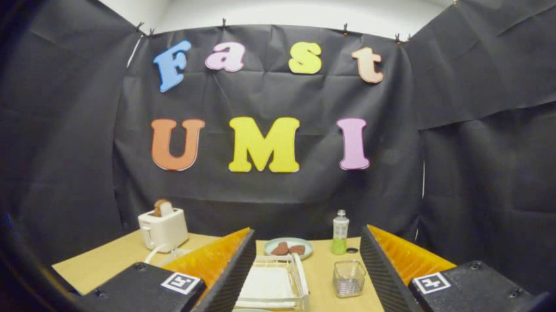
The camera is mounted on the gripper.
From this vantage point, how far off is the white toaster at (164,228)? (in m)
It's about 0.656 metres away.
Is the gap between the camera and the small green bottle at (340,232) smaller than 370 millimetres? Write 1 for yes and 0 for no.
0
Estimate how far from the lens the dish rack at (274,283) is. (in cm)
Somewhere near 49.9 centimetres.
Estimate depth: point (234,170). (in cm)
I'd say 101.6 centimetres.
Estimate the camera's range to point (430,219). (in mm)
Roughly 831 millimetres from the viewpoint.
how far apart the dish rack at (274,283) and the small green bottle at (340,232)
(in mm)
approx 343 millimetres
